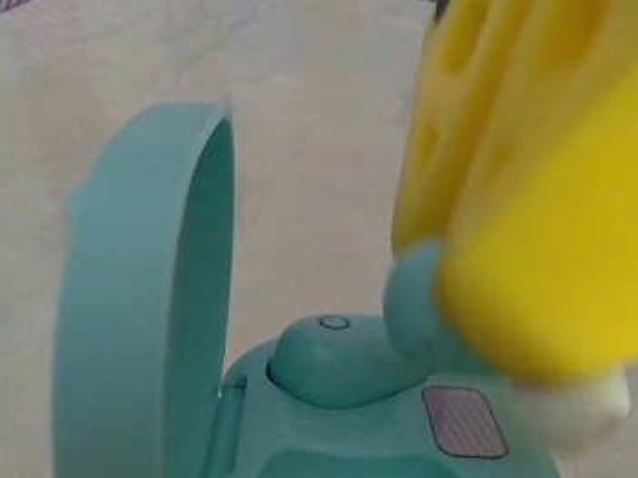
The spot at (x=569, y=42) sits 6 centimetres from the camera.
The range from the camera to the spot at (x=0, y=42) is 58 centimetres.
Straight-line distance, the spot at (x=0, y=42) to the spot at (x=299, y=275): 36 centimetres.
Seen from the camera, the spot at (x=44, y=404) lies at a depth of 32 centimetres.
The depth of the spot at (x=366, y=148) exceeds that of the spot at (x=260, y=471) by 39 centimetres.
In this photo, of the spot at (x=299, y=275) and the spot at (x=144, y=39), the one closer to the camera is the spot at (x=299, y=275).
